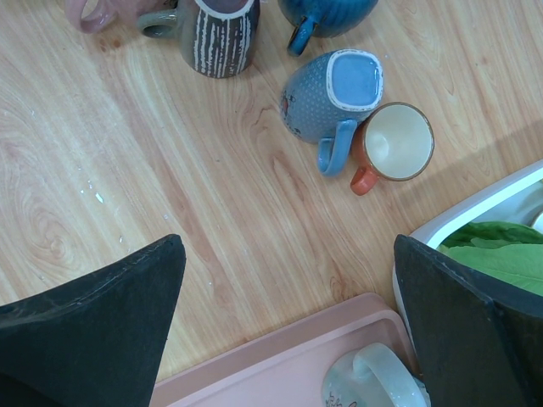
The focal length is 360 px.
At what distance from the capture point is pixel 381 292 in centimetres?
35.4

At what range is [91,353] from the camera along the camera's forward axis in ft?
0.270

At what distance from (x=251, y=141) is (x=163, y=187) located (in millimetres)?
85

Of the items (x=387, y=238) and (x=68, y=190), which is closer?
(x=68, y=190)

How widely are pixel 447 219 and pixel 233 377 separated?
0.702 ft

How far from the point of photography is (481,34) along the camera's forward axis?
363mm

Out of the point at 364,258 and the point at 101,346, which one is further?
the point at 364,258

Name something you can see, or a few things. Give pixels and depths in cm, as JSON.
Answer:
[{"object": "blue mug", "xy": [328, 88], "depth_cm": 24.5}]

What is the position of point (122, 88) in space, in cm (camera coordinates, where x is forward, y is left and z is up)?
(30.3, 12.1, 9.4)

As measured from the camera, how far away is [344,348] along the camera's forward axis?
33.1cm

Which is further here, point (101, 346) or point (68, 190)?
point (68, 190)

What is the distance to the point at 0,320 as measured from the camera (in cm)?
6.8

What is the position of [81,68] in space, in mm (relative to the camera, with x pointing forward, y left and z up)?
(296, 150, 108)

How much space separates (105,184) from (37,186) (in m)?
0.049

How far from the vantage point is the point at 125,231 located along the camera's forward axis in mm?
308

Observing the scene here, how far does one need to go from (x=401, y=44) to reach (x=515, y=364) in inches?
13.65

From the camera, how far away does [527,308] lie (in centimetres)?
7.1

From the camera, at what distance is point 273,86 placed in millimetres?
326
